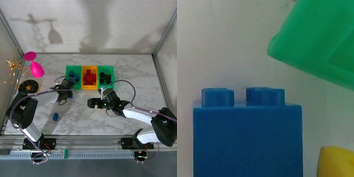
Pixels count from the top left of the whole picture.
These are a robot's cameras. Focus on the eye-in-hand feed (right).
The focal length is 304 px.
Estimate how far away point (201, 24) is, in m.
0.116
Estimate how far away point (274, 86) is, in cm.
12.0
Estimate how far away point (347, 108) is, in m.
0.124
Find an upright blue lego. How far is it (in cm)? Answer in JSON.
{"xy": [247, 175], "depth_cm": 8.5}
